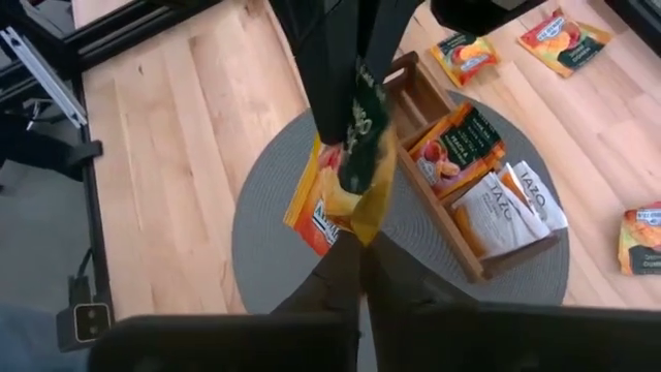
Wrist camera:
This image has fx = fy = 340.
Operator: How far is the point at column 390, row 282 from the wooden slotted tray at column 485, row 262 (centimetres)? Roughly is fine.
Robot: Estimated: 28 cm.
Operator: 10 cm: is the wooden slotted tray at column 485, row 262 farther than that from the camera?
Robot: yes
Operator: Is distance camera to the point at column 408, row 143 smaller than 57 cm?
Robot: yes
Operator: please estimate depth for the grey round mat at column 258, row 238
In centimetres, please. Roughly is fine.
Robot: Estimated at 41 cm.
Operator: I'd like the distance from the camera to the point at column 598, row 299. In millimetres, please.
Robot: It's about 320 mm away.
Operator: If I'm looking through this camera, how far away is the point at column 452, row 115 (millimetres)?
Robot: Maybe 339 mm.
